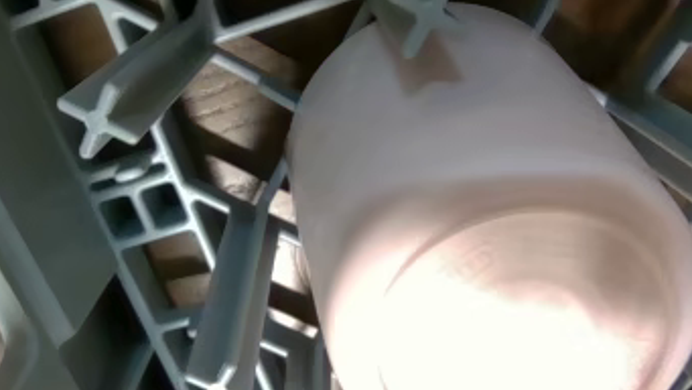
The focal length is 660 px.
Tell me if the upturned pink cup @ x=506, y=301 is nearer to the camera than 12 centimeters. Yes
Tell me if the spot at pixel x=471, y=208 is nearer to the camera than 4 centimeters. No
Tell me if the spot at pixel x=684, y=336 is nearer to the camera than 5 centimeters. No
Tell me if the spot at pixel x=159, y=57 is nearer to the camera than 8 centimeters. No
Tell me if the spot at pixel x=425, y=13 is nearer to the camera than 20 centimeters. Yes
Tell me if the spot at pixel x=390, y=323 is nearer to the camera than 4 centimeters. No
